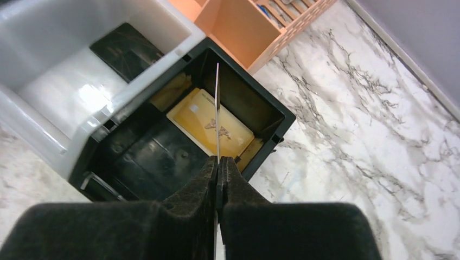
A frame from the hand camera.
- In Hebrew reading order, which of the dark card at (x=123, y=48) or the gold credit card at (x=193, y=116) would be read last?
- the dark card
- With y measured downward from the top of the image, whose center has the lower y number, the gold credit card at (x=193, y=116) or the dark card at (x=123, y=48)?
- the dark card
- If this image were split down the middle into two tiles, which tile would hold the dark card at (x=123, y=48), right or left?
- left
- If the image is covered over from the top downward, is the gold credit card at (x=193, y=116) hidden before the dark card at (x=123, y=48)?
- no
